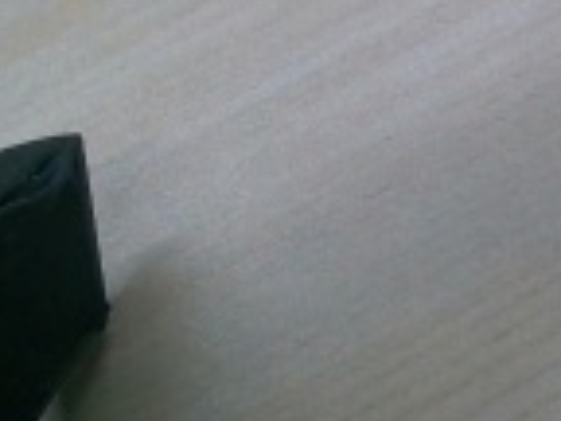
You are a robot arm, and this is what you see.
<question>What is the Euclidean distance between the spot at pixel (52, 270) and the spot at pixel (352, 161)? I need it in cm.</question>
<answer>3.9cm.</answer>
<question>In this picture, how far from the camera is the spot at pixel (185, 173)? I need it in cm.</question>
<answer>10.8cm.</answer>
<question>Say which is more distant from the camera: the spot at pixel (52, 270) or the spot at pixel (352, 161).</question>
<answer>The spot at pixel (352, 161).</answer>
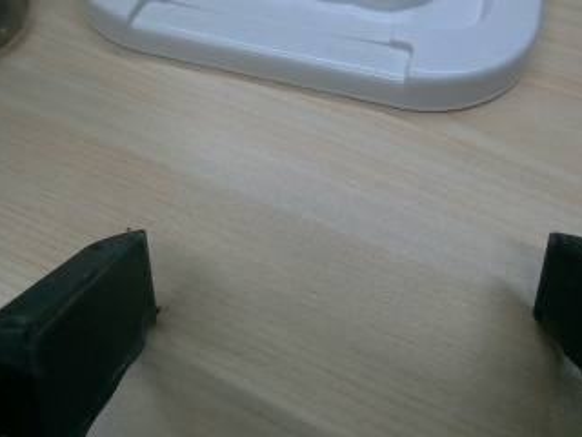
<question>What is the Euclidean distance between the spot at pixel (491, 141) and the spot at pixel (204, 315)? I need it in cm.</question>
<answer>9.7cm.</answer>
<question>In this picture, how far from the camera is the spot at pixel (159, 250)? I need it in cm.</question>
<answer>10.7cm.</answer>
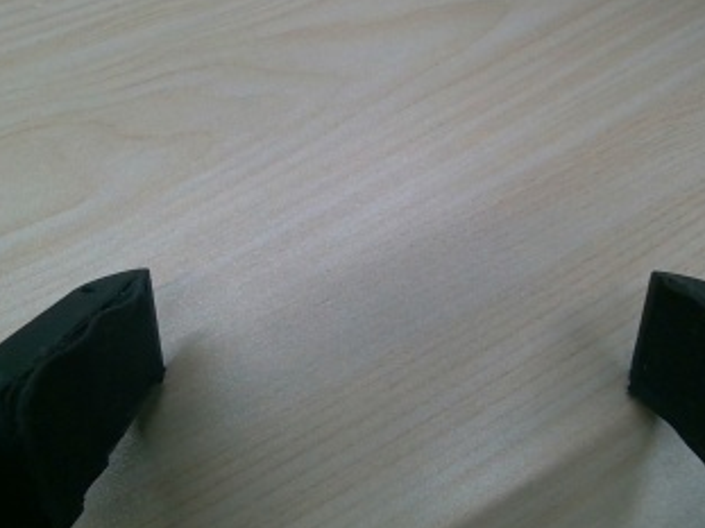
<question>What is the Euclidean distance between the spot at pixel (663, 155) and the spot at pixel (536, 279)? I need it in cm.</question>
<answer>4.9cm.</answer>
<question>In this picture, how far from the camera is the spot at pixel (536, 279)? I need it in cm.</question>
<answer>10.4cm.</answer>
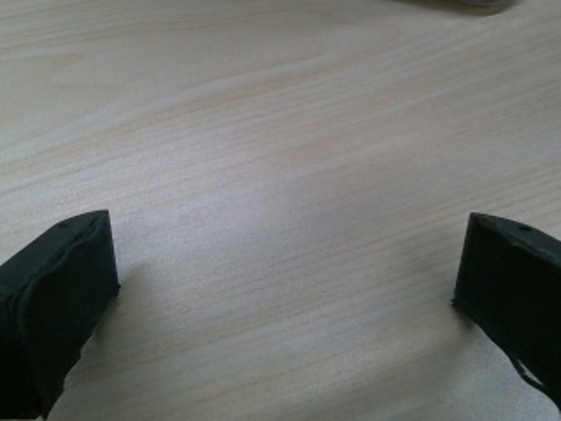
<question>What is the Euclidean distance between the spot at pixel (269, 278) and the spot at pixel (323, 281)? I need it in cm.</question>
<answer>1.4cm.</answer>
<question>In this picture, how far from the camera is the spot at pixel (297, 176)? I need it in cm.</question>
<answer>11.6cm.</answer>
